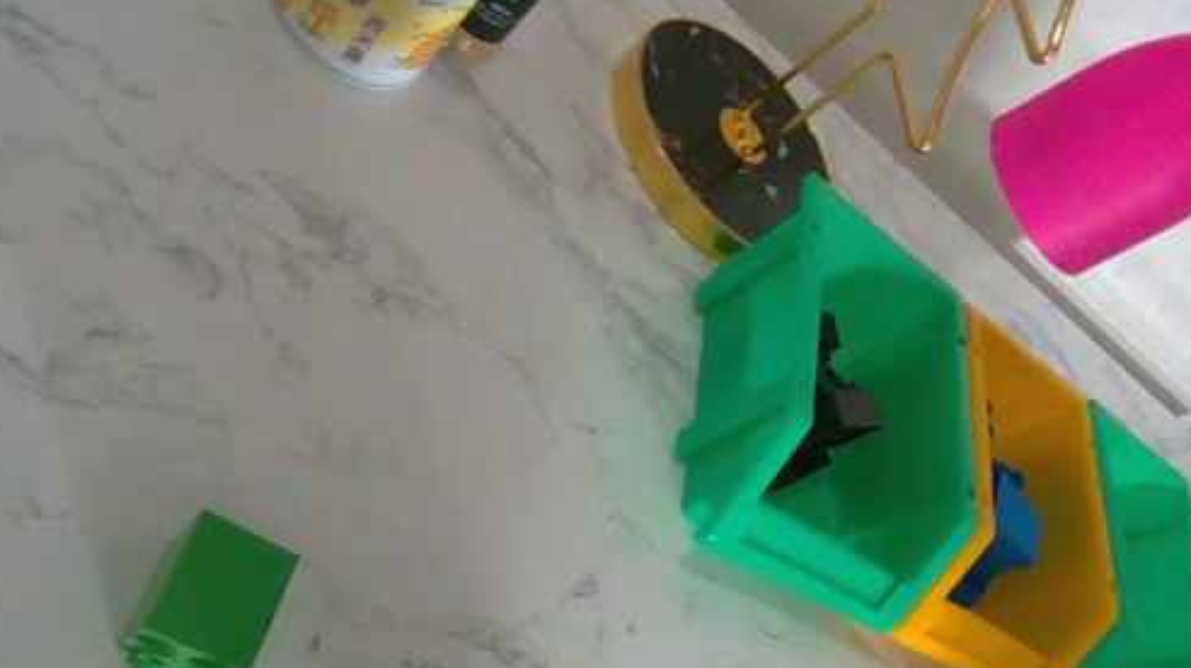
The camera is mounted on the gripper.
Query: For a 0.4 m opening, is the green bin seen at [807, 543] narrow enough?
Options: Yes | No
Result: Yes
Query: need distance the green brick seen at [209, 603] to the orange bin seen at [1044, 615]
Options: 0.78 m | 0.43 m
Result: 0.43 m
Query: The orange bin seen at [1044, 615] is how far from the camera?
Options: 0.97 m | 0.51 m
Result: 0.51 m
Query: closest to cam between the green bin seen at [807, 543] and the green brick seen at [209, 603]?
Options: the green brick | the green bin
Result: the green brick
